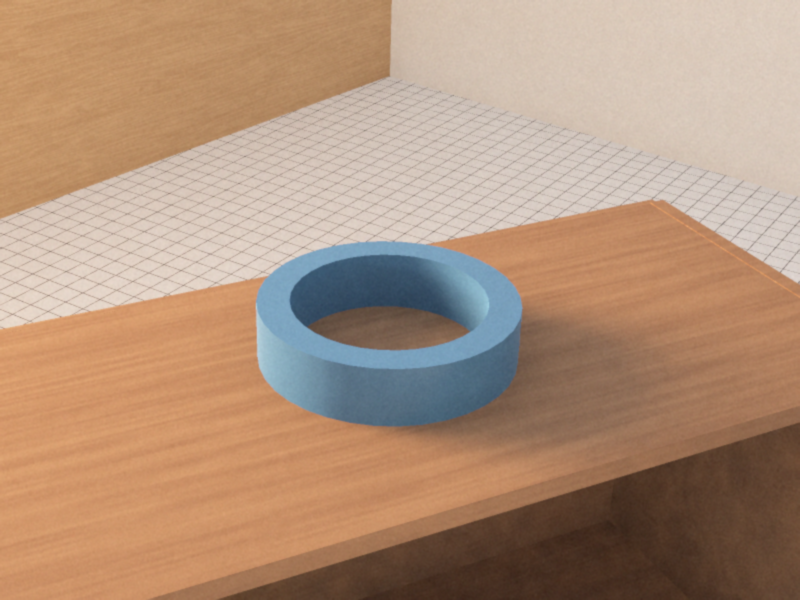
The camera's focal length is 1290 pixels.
Depth of pixel column 108, row 255 from the viewer in cm?
322.5 cm
Compute the depth of pixel column 196, row 349 in camera coordinates. [cm]
50.1 cm
What distance separates pixel column 477, row 469 from the camera in cm?
43.7 cm
Tell me if pixel column 382, row 301 is beyond 20 cm from the camera.
yes
Pixel column 572, row 499 nearer to the lens than pixel column 679, row 444?
no
How far from the camera would you say pixel column 745, row 451 is in cm?
60.6 cm
If you stretched a string from pixel column 572, row 499 straight to pixel column 745, row 451, how long would it be in cm?
12.7 cm
